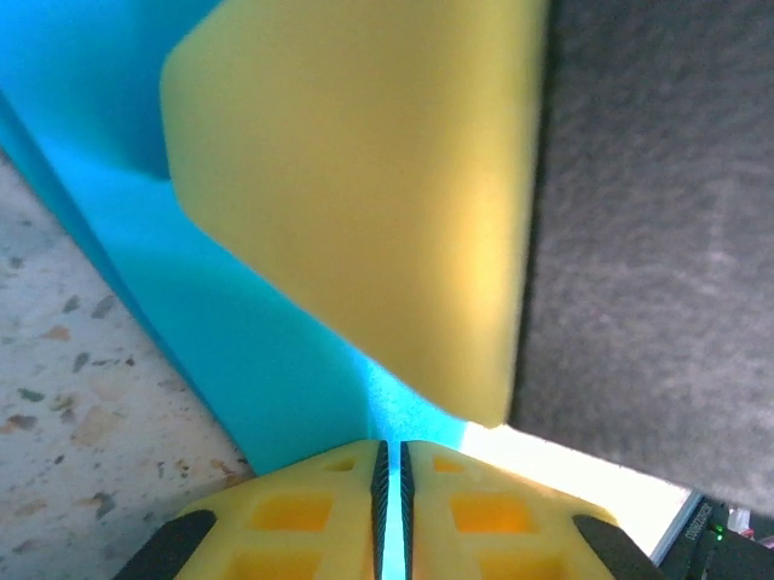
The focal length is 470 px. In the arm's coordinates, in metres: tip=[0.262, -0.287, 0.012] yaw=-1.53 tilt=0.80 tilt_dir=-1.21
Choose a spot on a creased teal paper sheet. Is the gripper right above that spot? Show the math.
Creased teal paper sheet: pixel (292, 392)
Where the gripper would land: (390, 460)
Offset right in the image: about -0.020 m
Offset up in the image: about 0.021 m
Image right, in the arm's axes = (cos(yaw), sin(yaw)) = (cos(-1.53), sin(-1.53)) = (0.041, -0.999)
Image up, in the arm's axes = (-sin(yaw), cos(yaw)) = (0.999, 0.041)
Move = offset right * image right + offset up * image up = -0.020 * (0.041, -0.999) + 0.021 * (0.999, 0.041) = (0.020, 0.021) m
Target = tip + move = (0.262, -0.287) + (0.020, 0.021) = (0.282, -0.266) m
Length of the move = sqrt(0.020^2 + 0.021^2) = 0.029 m
Lined up (within 0.02 m)? 0.029 >= 0.02, so no
